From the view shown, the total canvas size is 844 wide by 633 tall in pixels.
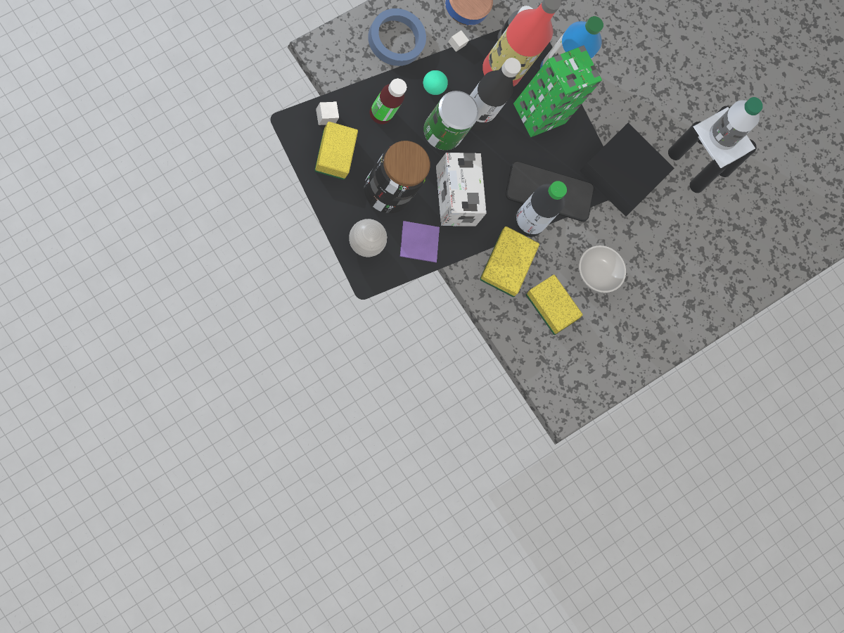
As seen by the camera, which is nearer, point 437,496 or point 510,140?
point 510,140

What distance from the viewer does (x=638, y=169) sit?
4.494 metres

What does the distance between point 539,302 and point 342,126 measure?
0.473m

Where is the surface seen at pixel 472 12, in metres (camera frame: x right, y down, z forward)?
(0.093, -0.560, 4.514)

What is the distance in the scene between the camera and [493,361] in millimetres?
5184

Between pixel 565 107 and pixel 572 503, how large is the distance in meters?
1.055

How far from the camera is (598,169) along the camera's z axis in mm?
4472

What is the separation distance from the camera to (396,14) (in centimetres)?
448.2

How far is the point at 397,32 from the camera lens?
14.766 ft

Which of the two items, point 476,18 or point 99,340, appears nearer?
point 476,18

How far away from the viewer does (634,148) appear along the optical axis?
4.505 metres

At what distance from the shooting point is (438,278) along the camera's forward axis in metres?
5.208

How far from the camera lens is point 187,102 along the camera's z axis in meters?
5.179

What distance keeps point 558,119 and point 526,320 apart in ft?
1.246

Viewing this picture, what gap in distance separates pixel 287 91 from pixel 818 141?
1203 mm

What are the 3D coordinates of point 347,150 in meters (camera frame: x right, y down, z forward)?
(-0.133, -0.295, 4.361)
